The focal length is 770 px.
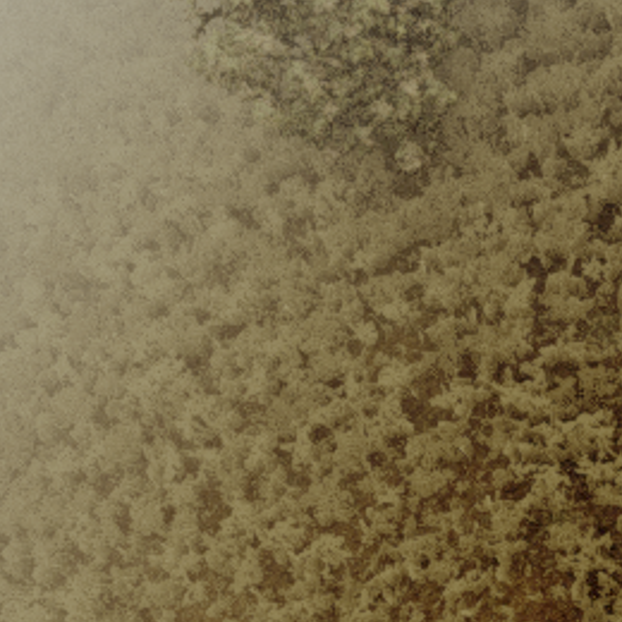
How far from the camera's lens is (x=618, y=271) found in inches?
361

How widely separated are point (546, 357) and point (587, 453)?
120 centimetres

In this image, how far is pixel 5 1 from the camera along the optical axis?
19.4 meters

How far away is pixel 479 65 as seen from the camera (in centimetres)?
1215

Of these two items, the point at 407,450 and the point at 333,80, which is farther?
the point at 333,80

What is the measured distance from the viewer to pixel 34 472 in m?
11.0

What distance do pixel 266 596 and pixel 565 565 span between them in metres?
3.39

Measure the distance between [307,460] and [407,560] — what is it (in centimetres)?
205

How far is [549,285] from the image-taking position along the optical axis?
9275 mm

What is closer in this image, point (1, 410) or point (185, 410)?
point (185, 410)

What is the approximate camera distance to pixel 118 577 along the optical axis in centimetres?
942

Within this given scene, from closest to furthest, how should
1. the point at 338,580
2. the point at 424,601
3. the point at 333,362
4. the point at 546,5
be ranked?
the point at 424,601 → the point at 338,580 → the point at 333,362 → the point at 546,5

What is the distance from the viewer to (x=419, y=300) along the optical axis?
1026 cm

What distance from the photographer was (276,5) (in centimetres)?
911

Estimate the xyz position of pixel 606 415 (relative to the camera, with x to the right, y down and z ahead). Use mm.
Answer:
(3091, 1143, 8130)

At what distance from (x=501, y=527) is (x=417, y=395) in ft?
7.12

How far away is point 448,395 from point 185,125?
7345 millimetres

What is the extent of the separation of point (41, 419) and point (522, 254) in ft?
24.1

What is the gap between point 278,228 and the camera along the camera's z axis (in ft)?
39.1

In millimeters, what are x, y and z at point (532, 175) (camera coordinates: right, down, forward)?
(2784, -1588, 10447)

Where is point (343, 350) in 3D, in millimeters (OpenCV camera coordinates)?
(400, 568, 9897)

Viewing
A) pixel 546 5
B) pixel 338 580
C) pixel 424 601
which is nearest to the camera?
pixel 424 601

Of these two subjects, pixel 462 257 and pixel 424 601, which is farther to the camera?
pixel 462 257
